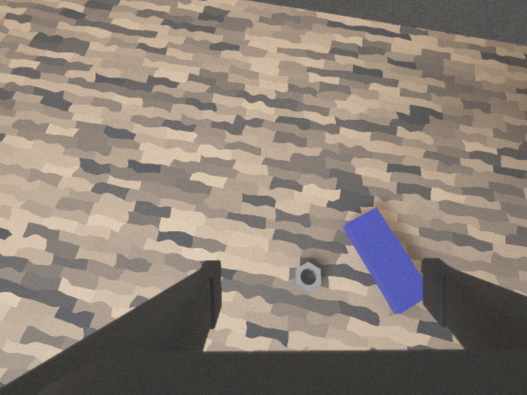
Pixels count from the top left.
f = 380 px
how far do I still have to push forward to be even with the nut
Roughly 0.150 m.

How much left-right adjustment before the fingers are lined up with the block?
0.068 m right.

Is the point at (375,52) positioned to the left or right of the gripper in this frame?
Right.

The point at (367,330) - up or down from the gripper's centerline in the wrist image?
Down.

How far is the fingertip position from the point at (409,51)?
Roughly 0.324 m.

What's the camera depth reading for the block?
Roughly 0.296 m.

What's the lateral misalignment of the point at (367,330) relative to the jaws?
0.052 m right.

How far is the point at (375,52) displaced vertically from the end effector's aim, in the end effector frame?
0.136 m up.

